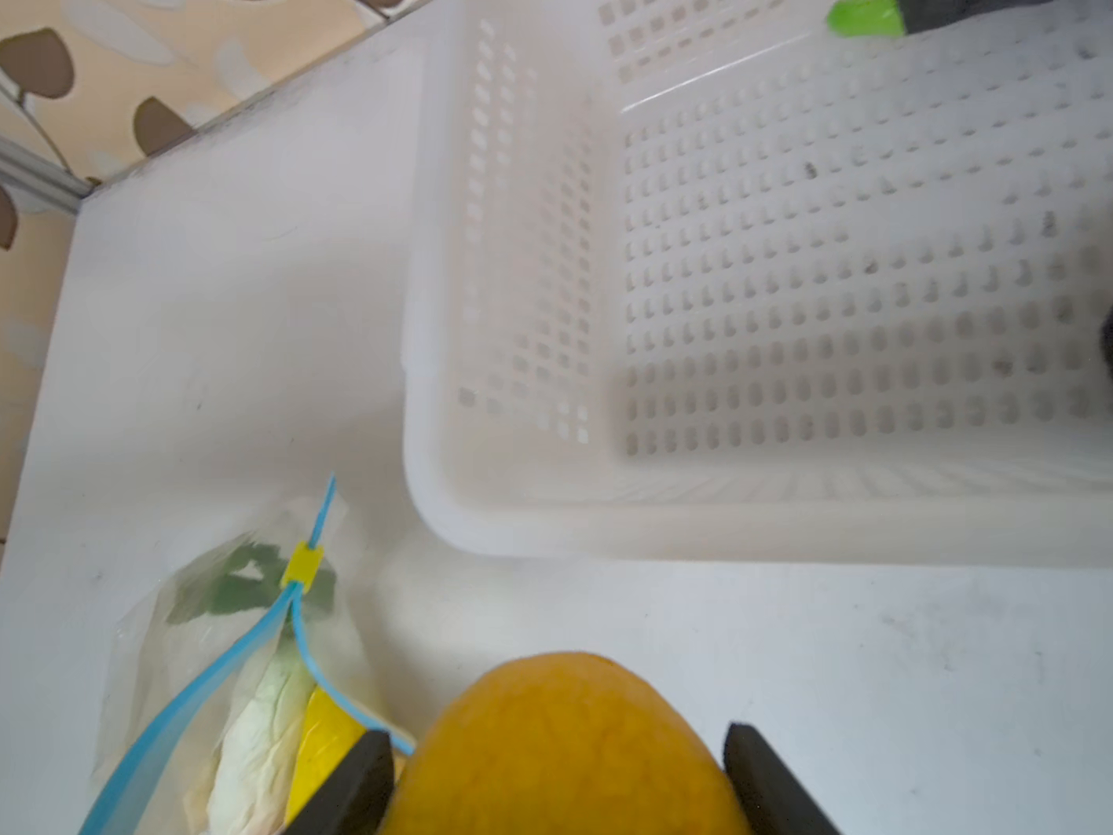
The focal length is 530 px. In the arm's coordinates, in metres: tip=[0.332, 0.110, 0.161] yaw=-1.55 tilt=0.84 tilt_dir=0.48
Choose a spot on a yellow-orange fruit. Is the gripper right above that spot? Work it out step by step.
Yellow-orange fruit: at (560, 833)
Going straight down, the gripper lands at: (552, 758)
Error right in the picture ≈ 0.013 m
Error up in the picture ≈ -0.002 m
Picture right, in the arm's axes = (cos(yaw), sin(yaw)) = (cos(-1.55), sin(-1.55)) = (0.021, -1.000)
Picture up, in the arm's axes = (-sin(yaw), cos(yaw)) = (1.000, 0.021)
Move = error right × picture right + error up × picture up = 0.013 × (0.021, -1.000) + (-0.002) × (1.000, 0.021) = (-0.002, -0.013) m
New position = tip + move = (0.332, 0.110) + (-0.002, -0.013) = (0.330, 0.097) m
Length of the move = √((-0.002)² + (-0.013)²) = 0.013 m
Lined up (within 0.02 m)? 0.013 < 0.02, so yes
